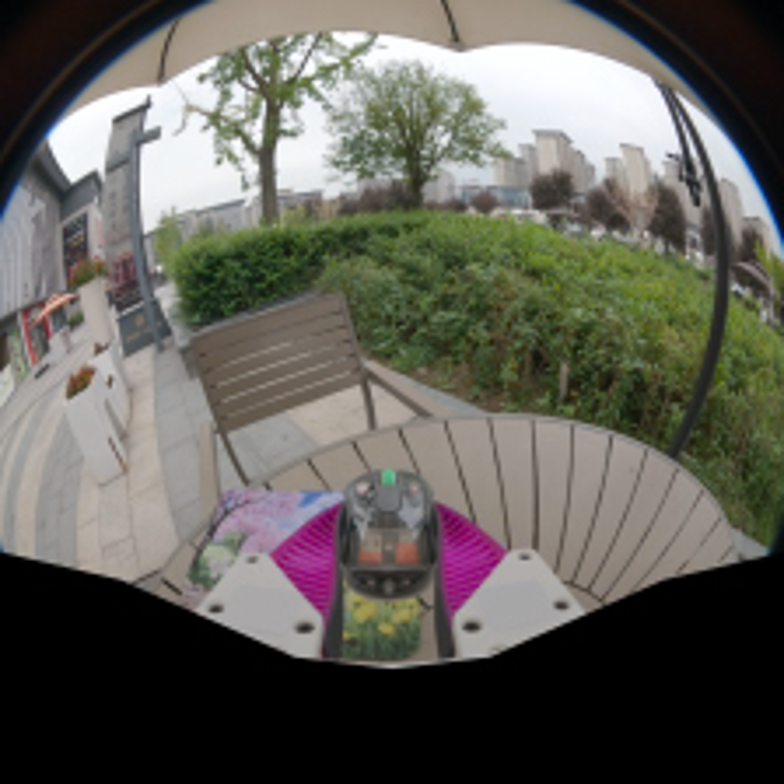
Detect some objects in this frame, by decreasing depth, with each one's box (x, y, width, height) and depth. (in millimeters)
green tree: [154, 206, 28, 70], 3442 mm
brown slatted chair: [192, 294, 249, 189], 863 mm
floral printed fabric: [182, 490, 161, 119], 342 mm

